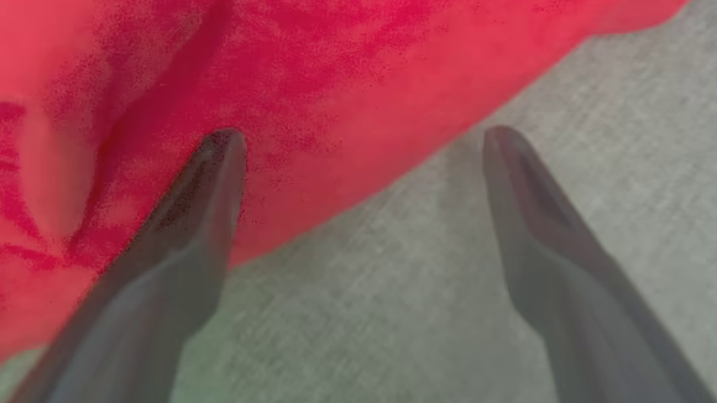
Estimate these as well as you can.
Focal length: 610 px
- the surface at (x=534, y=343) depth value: 120 millimetres
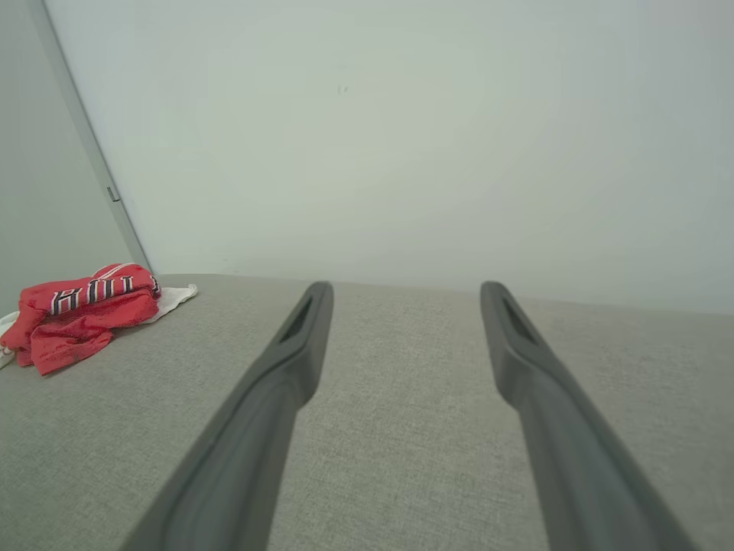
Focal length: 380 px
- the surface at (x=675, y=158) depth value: 435 millimetres
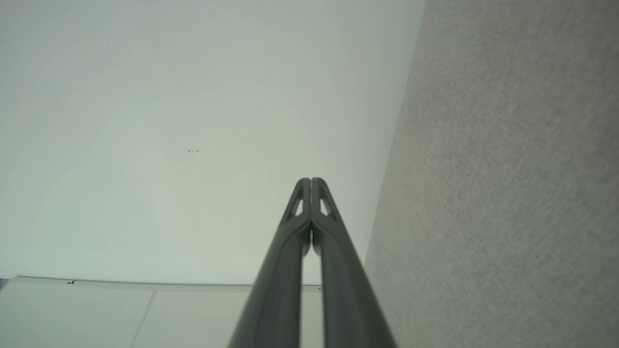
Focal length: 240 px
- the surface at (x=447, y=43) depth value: 242 millimetres
